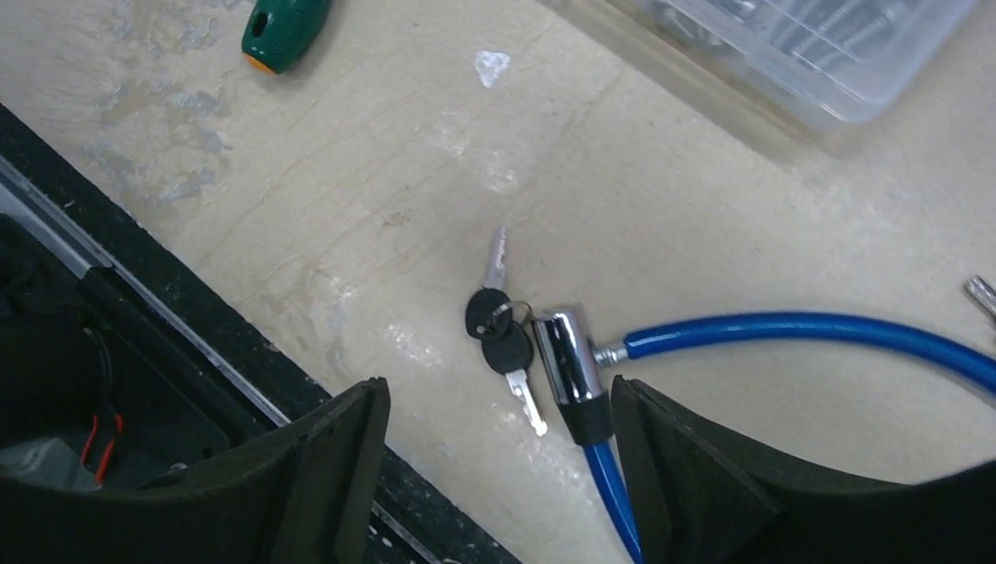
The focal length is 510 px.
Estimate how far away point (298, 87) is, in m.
0.258
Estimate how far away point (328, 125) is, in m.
0.257
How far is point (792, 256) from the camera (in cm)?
22.2
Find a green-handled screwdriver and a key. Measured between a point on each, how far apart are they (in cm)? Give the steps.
Green-handled screwdriver: pixel (284, 24), depth ~ 23.4 cm
Key: pixel (506, 351), depth ~ 23.4 cm
Gap in the image plane ~ 18.3 cm
Depth gap = 23.4 - 23.4 = 0.0 cm
Distance = sqrt(gap in the image plane**2 + depth gap**2) = sqrt(18.3**2 + 0.0**2) = 18.3 cm
